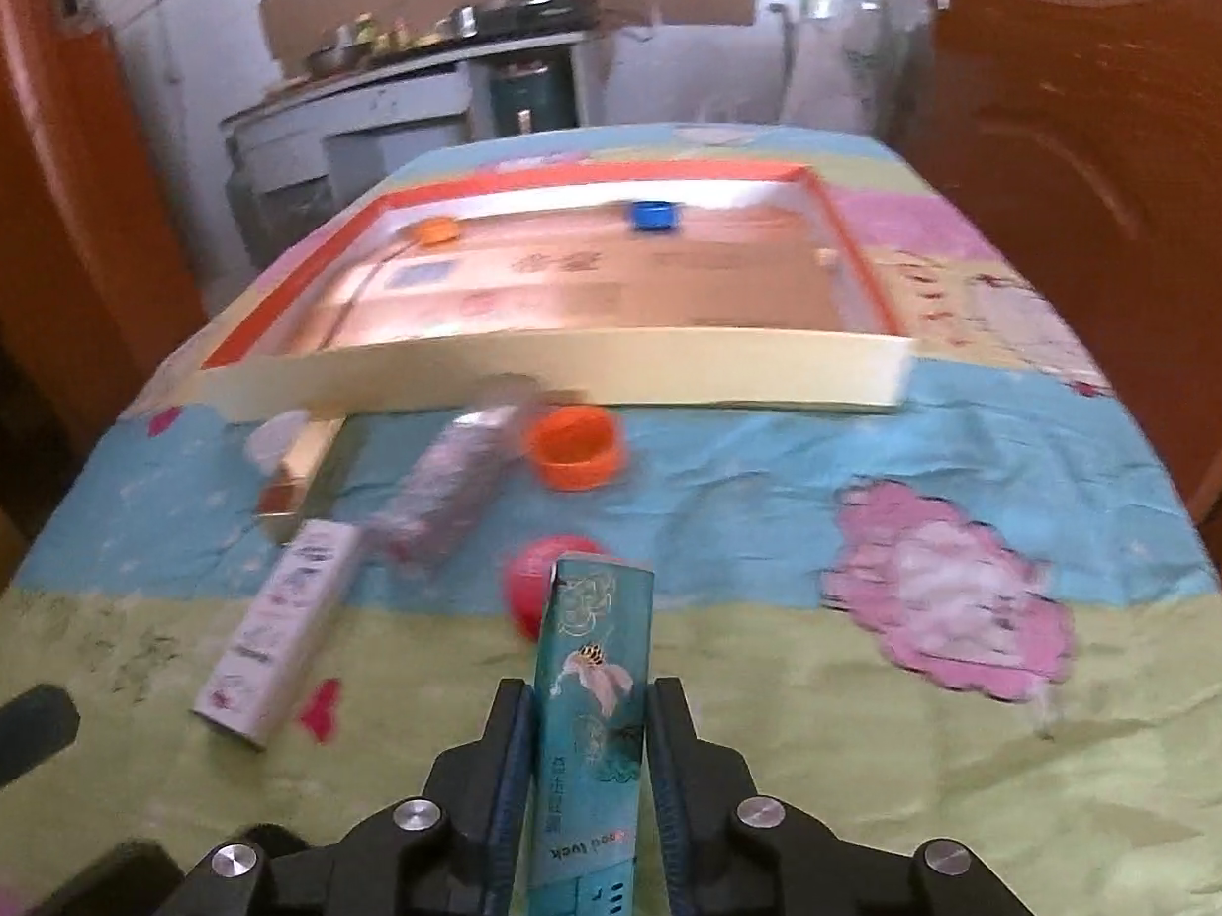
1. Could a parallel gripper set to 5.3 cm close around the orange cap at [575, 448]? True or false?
True.
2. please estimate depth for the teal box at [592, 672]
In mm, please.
Looks like 117 mm.
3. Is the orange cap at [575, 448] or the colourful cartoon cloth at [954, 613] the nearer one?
I'd say the colourful cartoon cloth.
